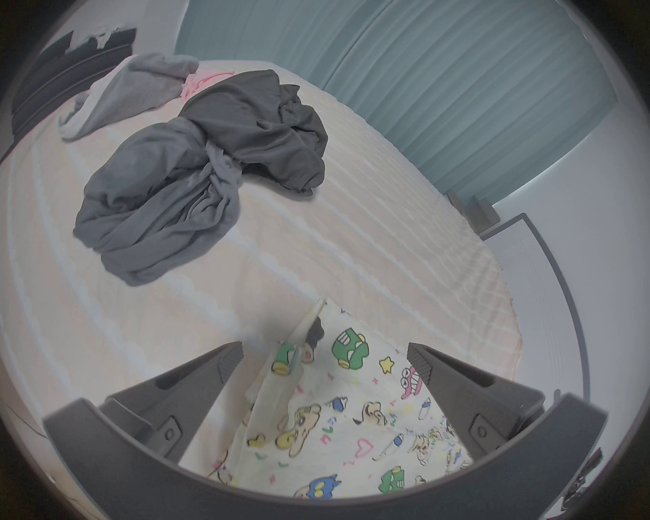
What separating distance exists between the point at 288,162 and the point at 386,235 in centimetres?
23.9

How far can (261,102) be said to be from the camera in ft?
0.648

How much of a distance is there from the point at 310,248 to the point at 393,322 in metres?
0.170

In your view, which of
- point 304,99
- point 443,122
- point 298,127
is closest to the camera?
point 298,127

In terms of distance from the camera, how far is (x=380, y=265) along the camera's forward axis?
0.297 meters

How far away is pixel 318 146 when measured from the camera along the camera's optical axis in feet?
1.092

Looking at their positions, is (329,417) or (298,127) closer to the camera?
(329,417)

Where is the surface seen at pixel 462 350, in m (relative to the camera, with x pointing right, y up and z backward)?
(0.344, -0.224, -0.336)

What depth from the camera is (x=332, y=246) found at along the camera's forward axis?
25.8cm

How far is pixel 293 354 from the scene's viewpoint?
0.144 m

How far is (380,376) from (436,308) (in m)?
0.238

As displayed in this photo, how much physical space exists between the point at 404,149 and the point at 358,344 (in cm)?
150.2

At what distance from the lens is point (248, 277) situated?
0.176 meters

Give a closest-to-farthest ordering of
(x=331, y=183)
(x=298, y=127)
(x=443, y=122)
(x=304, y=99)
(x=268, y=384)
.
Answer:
(x=268, y=384)
(x=298, y=127)
(x=331, y=183)
(x=304, y=99)
(x=443, y=122)

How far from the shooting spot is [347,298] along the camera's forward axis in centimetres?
23.0

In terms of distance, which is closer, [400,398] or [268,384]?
[268,384]

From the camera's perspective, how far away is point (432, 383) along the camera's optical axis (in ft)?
0.208

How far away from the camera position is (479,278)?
58.3 cm

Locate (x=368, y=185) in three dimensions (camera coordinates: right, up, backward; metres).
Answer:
(0.114, 0.191, -0.423)

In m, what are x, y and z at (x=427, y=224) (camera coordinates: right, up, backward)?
(0.344, 0.119, -0.533)

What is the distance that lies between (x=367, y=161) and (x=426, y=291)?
0.423 meters

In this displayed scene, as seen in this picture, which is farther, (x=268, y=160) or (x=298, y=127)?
(x=298, y=127)

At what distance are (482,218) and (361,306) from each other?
1566mm
